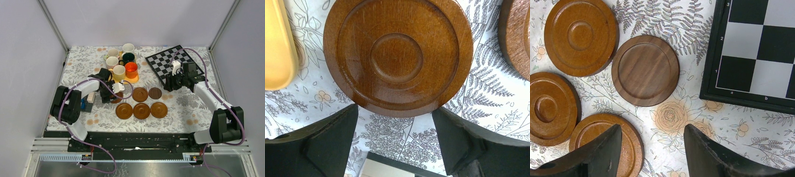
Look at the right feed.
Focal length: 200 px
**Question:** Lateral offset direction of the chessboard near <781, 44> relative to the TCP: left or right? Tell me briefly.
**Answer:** Confirmed: right.

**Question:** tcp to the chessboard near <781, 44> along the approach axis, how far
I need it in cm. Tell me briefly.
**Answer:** The chessboard near <781, 44>: 9.7 centimeters.

